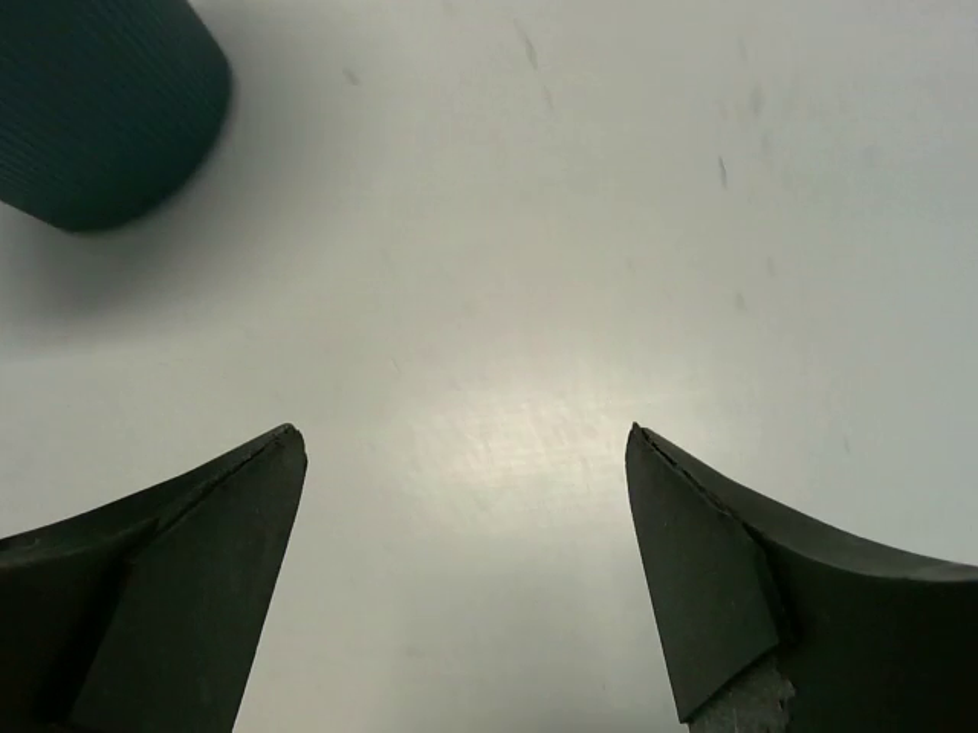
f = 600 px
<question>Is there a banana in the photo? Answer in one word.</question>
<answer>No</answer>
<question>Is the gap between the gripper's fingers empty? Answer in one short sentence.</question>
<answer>Yes, there is nothing held between the fingers.</answer>
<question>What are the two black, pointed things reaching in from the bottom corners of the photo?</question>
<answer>They are the fingers of the gripper.</answer>
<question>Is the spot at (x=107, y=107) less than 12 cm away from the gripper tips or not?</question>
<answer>No.</answer>
